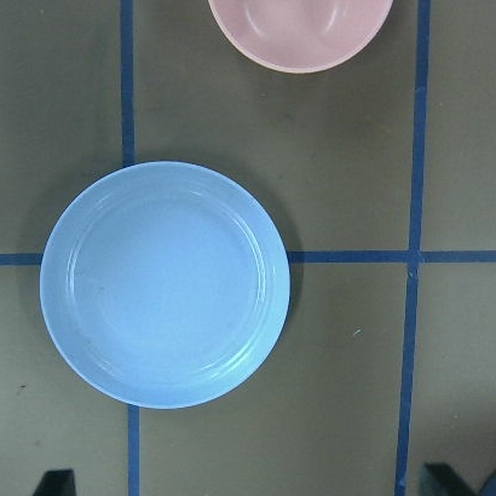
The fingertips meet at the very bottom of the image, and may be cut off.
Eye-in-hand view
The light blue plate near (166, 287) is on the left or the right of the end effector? left
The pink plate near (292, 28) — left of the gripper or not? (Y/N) N
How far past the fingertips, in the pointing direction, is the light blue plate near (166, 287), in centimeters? 31.2 cm
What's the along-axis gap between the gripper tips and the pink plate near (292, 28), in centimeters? 30.6 cm
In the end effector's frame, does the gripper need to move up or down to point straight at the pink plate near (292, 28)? up
